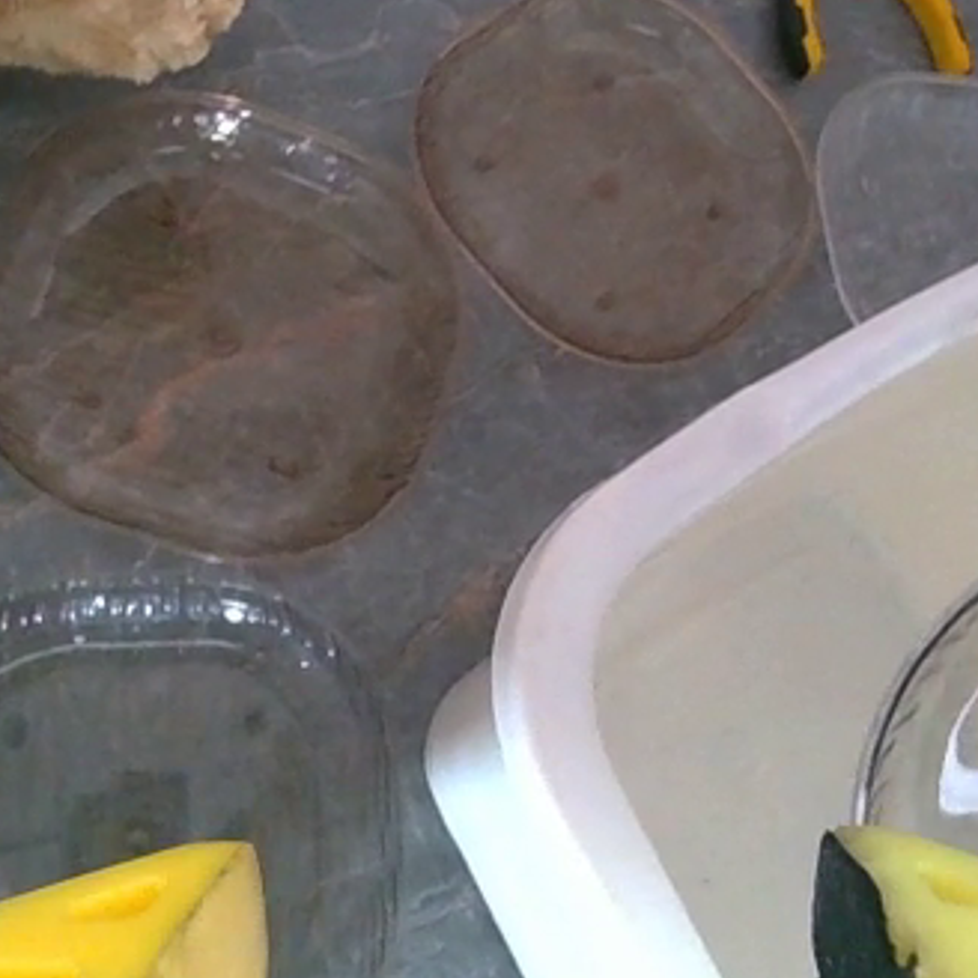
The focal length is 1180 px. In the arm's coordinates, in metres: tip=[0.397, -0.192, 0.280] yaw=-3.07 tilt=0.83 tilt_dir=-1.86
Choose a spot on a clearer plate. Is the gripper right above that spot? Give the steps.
Clearer plate: pixel (73, 732)
Spot straight below the gripper: (219, 856)
Offset right in the picture ~ -0.042 m
Offset up in the picture ~ 0.033 m
Picture right, in the arm's axes = (cos(yaw), sin(yaw)) = (cos(-3.07), sin(-3.07)) = (-0.997, -0.072)
Picture up, in the arm's axes = (-sin(yaw), cos(yaw)) = (0.072, -0.997)
Move = offset right * picture right + offset up * picture up = -0.042 * (-0.997, -0.072) + 0.033 * (0.072, -0.997) = (0.044, -0.030) m
Target = tip + move = (0.397, -0.192) + (0.044, -0.030) = (0.441, -0.222) m
Distance to move = sqrt(0.044**2 + (-0.030)**2) = 0.053 m
Lined up (within 0.02 m)? 0.053 >= 0.02, so no
